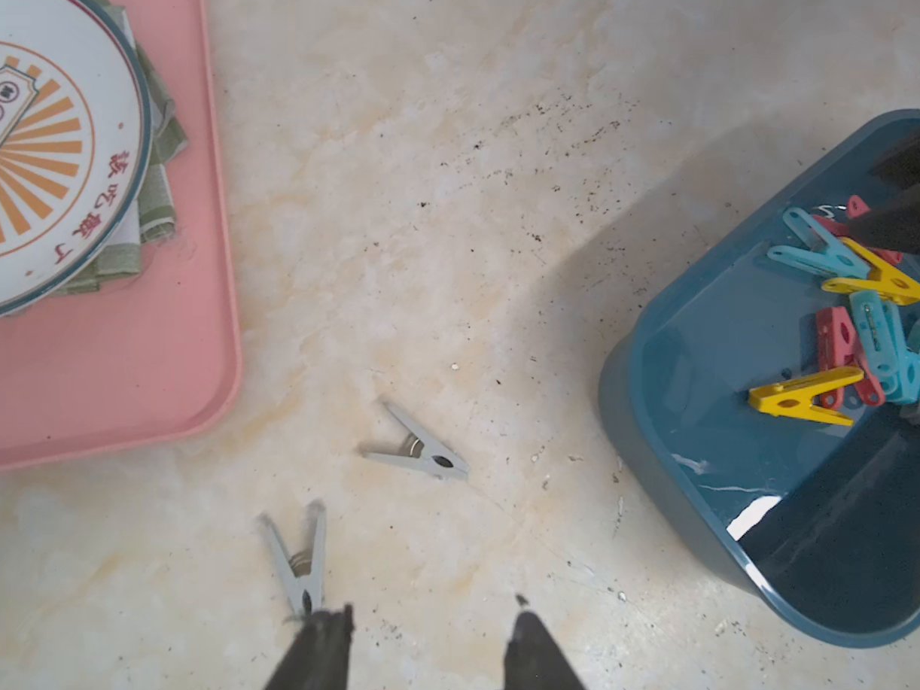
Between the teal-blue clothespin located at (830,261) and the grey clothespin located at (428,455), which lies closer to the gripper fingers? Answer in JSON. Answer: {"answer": "grey clothespin"}
